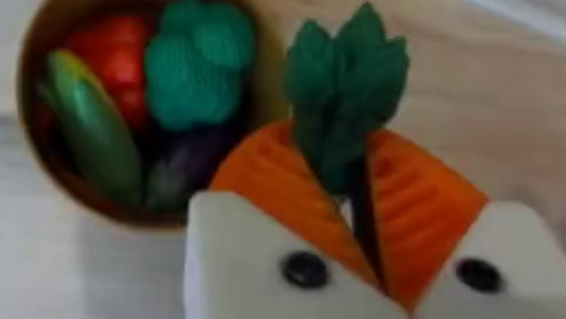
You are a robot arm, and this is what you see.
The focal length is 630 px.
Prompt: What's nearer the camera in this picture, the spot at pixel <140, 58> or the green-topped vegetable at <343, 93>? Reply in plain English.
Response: The nearer one is the green-topped vegetable at <343, 93>.

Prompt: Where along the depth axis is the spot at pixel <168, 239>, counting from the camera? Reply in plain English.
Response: The depth is 396 millimetres.

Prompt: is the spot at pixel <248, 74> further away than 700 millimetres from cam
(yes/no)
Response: No

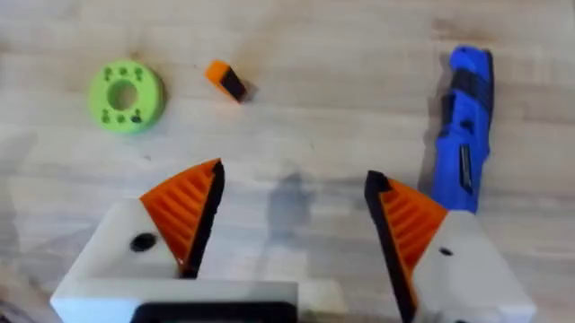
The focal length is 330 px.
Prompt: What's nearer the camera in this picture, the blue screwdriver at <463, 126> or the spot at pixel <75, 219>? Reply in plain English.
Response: The nearer one is the blue screwdriver at <463, 126>.

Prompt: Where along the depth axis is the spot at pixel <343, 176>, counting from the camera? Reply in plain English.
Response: The depth is 386 millimetres.

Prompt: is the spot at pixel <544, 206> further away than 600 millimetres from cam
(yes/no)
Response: No

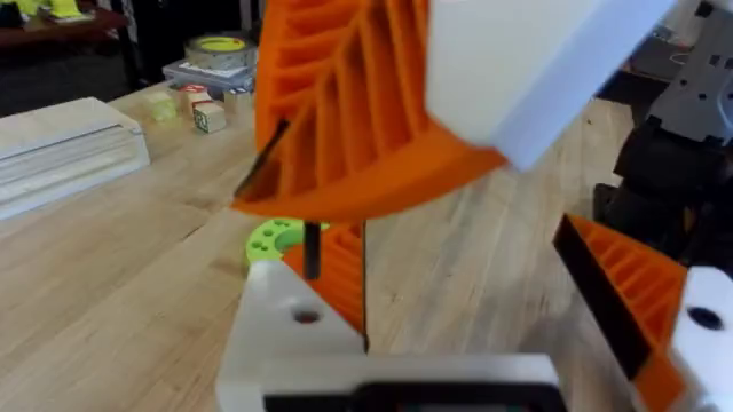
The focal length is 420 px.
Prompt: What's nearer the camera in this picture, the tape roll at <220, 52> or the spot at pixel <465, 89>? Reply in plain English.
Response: The nearer one is the spot at pixel <465, 89>.

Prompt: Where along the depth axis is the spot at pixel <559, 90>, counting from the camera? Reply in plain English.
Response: The depth is 76 millimetres.

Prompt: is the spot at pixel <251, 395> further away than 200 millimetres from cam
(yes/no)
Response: No

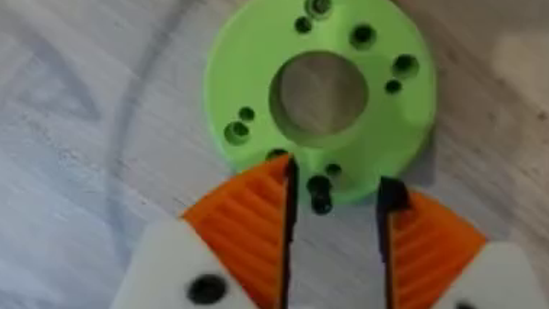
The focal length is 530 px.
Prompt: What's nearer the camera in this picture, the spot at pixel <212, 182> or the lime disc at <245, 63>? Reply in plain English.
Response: The nearer one is the lime disc at <245, 63>.

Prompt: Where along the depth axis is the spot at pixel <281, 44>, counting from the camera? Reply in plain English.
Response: The depth is 192 millimetres.

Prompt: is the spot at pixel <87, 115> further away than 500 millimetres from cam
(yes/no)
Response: No

